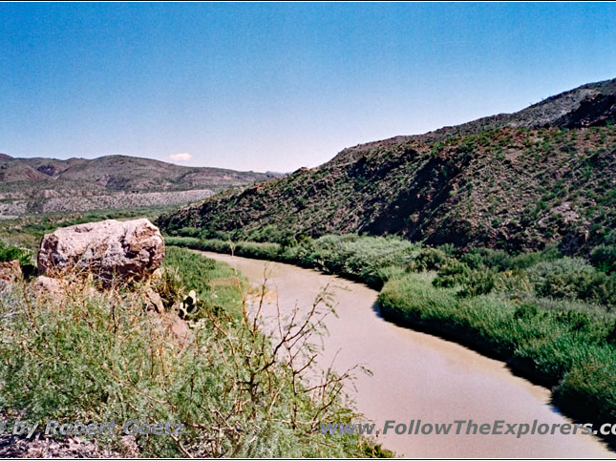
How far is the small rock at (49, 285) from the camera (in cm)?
627.0
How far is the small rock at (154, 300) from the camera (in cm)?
754.9
